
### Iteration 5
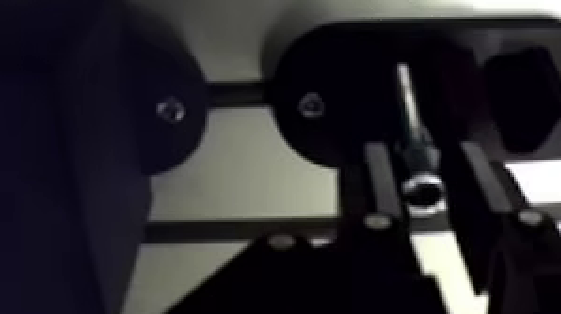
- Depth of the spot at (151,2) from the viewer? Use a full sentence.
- The distance from the camera to the spot at (151,2) is 8.2 inches.
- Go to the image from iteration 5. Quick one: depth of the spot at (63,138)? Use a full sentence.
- In camera coordinates, the spot at (63,138) has a depth of 5.9 inches.
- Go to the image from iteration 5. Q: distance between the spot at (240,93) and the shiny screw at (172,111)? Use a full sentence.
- The actual distance between the spot at (240,93) and the shiny screw at (172,111) is close to 0.9 inches.

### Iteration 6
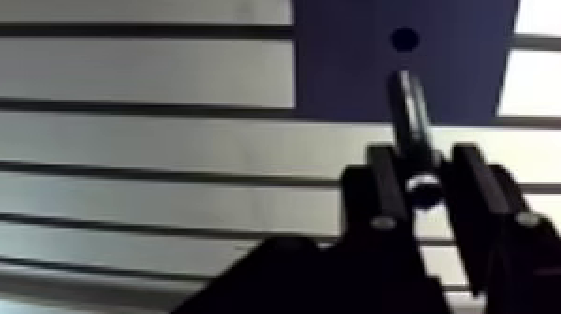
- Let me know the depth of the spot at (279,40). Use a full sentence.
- From where the picture was taken, the spot at (279,40) is about 12.9 inches away.
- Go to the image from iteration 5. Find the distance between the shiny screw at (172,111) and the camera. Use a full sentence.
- Looking through the camera, the shiny screw at (172,111) is about 8.5 inches away.
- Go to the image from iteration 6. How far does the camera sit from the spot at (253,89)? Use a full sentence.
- Along the camera's viewing axis, the spot at (253,89) is 13.8 inches out.
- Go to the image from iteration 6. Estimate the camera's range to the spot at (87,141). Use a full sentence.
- The z-distance from the camera to the spot at (87,141) is 15.2 inches.
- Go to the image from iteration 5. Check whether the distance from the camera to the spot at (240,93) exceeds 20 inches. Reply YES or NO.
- NO
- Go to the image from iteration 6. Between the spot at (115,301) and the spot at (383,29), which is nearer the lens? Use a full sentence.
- Of the spot at (383,29) and the spot at (115,301), the camera is closer to the spot at (383,29).
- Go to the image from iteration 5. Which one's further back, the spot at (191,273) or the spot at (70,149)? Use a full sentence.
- Of the spot at (191,273) and the spot at (70,149), the more remote from the camera is the spot at (191,273).
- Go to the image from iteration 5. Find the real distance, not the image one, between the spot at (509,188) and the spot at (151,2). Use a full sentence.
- The straight-line distance between the spot at (509,188) and the spot at (151,2) is 4.5 inches.
